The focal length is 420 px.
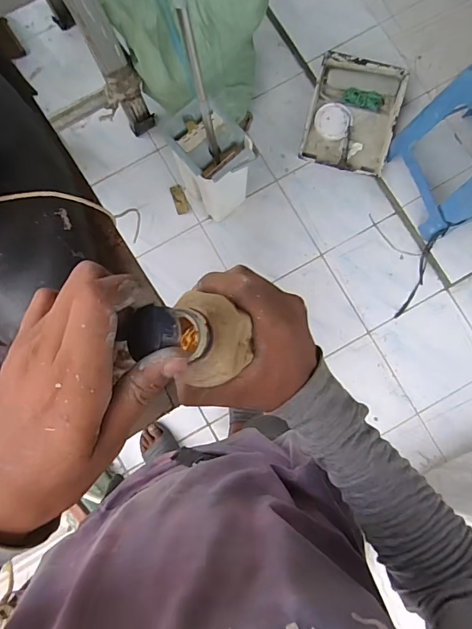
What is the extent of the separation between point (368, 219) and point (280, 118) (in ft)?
1.54

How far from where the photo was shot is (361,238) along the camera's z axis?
4.661ft

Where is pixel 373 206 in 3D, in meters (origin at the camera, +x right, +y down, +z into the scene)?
(0.465, -0.365, 1.398)

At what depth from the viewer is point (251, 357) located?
28.7cm

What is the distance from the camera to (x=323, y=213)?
143.5cm

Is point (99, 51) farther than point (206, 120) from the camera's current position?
Yes

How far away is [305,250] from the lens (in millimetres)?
1383

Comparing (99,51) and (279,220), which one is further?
(279,220)

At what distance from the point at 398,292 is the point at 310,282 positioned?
29.2 centimetres

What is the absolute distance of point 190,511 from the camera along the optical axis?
0.34 m

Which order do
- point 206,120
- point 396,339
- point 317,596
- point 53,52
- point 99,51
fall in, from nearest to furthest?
1. point 317,596
2. point 206,120
3. point 99,51
4. point 396,339
5. point 53,52

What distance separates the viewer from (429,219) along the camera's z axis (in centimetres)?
132.9

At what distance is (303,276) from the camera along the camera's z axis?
1398 mm

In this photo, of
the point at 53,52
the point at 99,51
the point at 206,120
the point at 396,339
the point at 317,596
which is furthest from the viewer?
the point at 53,52

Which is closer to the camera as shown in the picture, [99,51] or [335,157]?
[99,51]

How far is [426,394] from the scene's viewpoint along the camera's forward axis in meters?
1.33

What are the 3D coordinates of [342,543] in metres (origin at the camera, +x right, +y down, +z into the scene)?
(0.091, 0.197, 0.357)

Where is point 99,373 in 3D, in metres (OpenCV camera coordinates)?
(-0.062, 0.027, 0.188)

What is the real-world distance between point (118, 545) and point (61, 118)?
4.181ft

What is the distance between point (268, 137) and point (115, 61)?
56.2 centimetres

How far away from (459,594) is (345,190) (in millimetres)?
1267

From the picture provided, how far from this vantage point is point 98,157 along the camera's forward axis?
4.724 feet

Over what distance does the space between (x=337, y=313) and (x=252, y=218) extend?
42.4 cm
